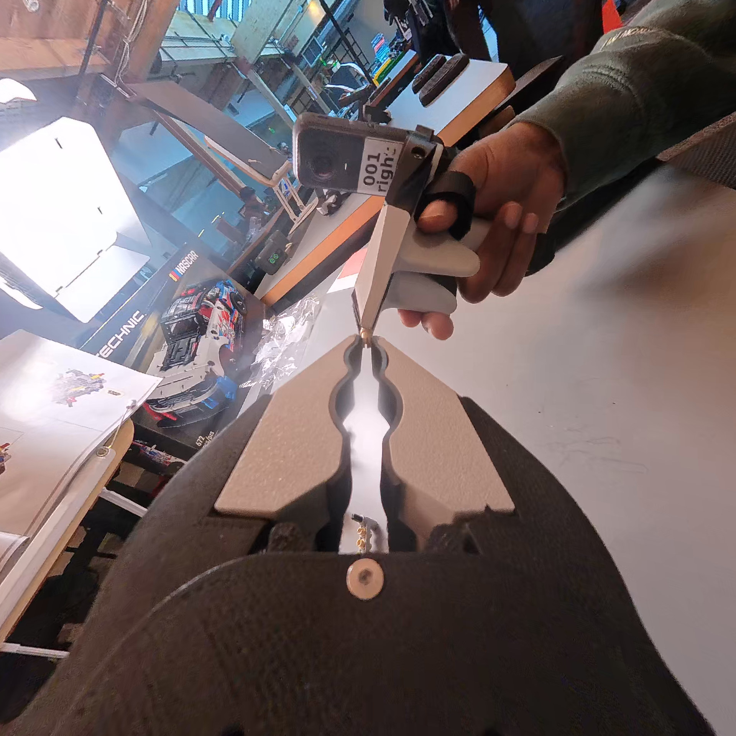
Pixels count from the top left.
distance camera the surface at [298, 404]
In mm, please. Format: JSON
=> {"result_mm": 93}
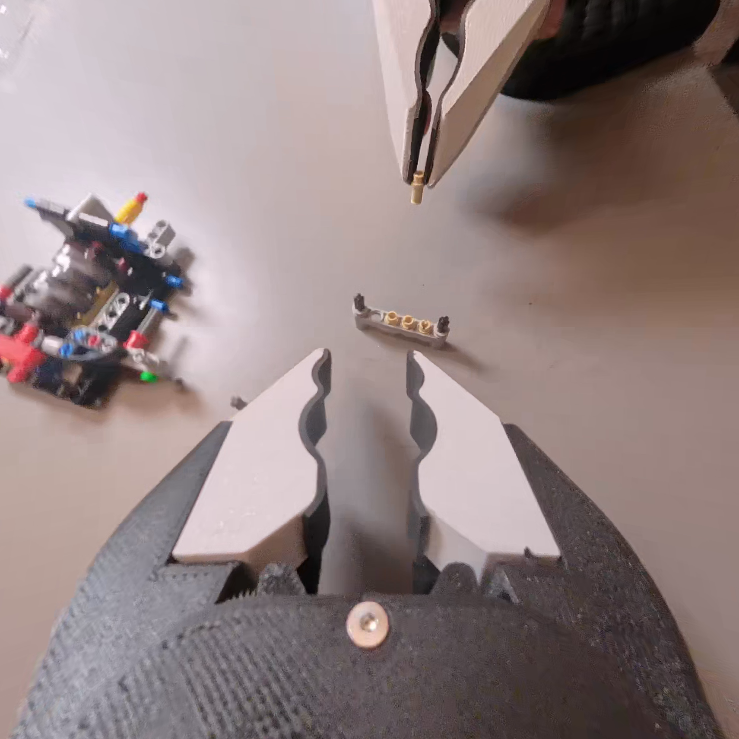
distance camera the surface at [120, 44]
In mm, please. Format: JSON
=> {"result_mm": 274}
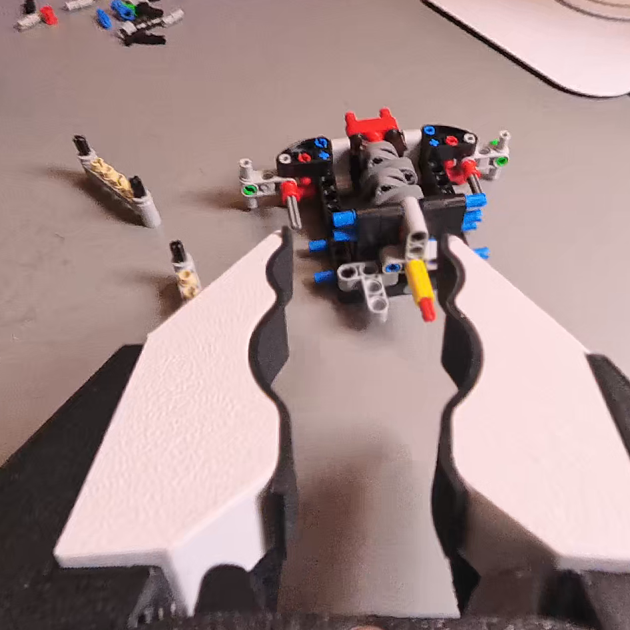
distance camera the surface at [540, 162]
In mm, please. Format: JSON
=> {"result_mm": 250}
